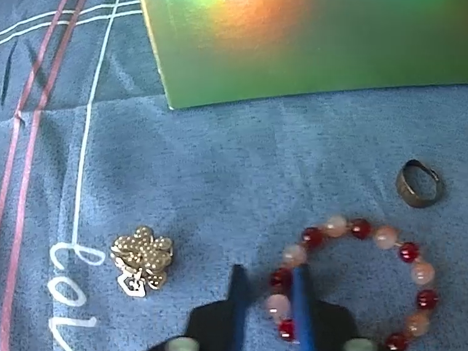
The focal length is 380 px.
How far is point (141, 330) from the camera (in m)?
0.122
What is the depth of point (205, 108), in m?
0.173
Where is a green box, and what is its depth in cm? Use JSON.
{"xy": [379, 34], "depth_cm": 14.7}
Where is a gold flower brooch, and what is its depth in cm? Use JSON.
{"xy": [142, 260], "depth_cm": 12.4}
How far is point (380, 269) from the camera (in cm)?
13.4
